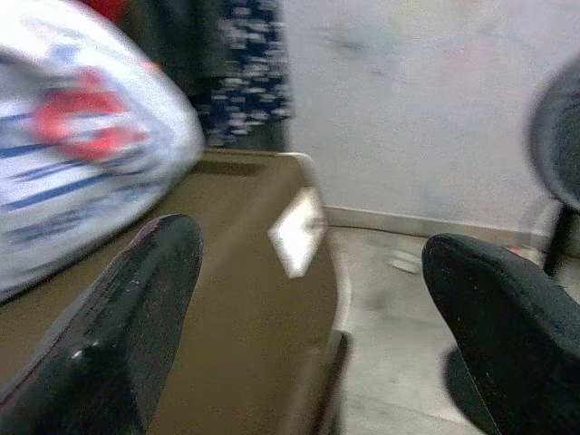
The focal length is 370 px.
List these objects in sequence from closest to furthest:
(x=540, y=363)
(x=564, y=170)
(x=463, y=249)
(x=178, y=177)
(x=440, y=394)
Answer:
(x=540, y=363) → (x=463, y=249) → (x=178, y=177) → (x=564, y=170) → (x=440, y=394)

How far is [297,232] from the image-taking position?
37.0 cm

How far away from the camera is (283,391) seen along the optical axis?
30.9 centimetres

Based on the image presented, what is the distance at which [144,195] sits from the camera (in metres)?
0.32

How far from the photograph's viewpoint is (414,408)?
2.890 ft

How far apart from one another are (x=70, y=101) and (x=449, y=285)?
279 millimetres

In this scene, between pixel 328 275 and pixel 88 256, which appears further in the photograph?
pixel 328 275

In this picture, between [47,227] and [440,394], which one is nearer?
[47,227]

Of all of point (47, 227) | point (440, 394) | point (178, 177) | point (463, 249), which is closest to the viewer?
point (463, 249)

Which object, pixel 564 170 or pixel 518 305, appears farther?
pixel 564 170

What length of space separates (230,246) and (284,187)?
11.0 cm

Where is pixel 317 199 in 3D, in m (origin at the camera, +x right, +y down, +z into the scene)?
(0.031, -0.021, 0.423)

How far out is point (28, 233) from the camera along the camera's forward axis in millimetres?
240

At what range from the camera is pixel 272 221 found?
33.4 centimetres

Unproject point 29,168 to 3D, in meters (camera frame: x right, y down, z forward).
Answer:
(-0.178, -0.035, 0.249)

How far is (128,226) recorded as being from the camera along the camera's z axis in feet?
1.08

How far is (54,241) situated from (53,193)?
3.4 centimetres

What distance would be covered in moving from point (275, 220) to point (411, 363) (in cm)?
82.3

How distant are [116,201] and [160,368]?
0.837 ft

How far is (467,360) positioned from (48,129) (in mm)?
283

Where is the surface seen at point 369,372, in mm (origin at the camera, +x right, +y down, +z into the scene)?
(208, 406, 968)

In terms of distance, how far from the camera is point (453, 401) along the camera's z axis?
2.905 feet

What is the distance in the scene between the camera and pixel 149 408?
72mm
